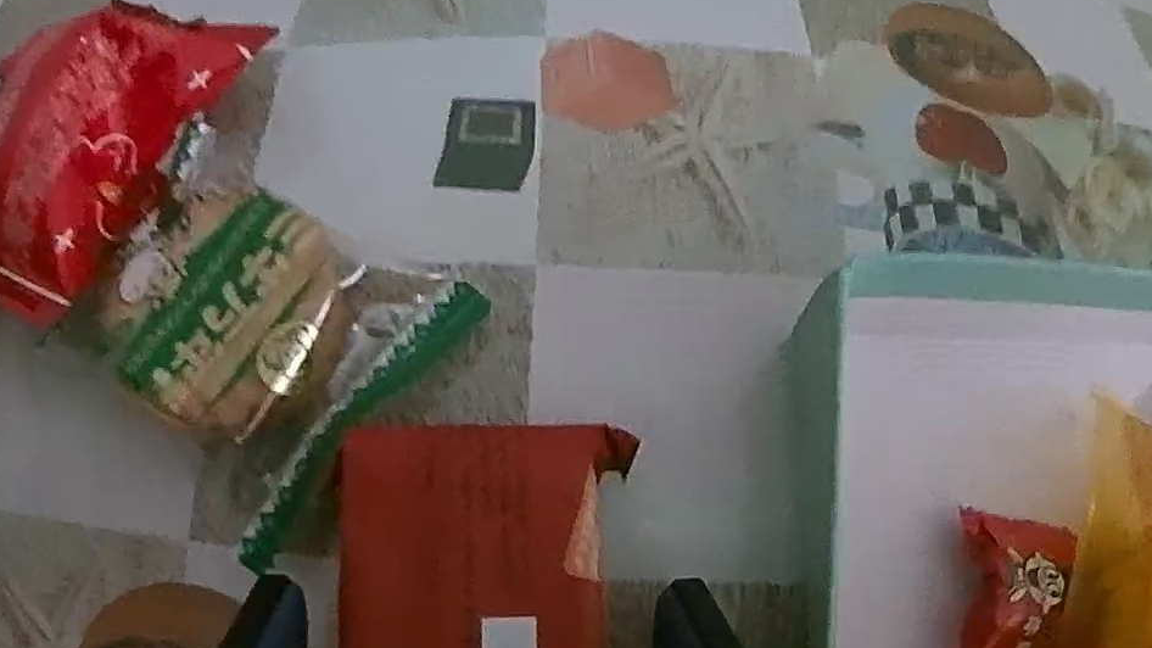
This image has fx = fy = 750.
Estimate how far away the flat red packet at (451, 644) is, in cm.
10.9
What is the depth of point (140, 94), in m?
0.141
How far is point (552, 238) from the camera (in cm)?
14.9
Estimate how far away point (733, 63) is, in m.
0.158
